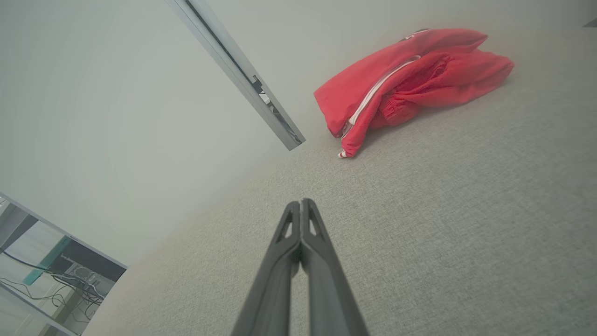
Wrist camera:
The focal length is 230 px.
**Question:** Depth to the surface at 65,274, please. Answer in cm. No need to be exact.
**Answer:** roughly 123 centimetres

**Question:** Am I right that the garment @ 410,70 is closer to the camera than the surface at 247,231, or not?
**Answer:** yes

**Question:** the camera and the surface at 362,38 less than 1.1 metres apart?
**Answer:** yes

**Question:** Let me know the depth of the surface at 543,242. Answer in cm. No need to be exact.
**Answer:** roughly 13 centimetres

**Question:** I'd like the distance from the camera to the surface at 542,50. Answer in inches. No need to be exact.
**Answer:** roughly 10 inches

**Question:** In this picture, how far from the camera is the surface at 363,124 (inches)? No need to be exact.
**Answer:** roughly 11 inches

